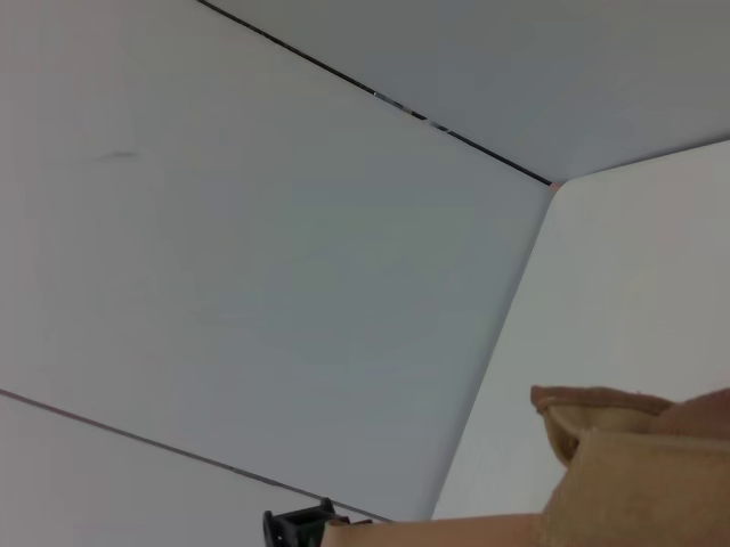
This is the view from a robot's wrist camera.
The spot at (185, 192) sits 66.4 centimetres from the camera.
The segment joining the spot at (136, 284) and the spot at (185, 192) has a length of 9.9 centimetres.
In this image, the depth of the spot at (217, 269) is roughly 67.2 centimetres.
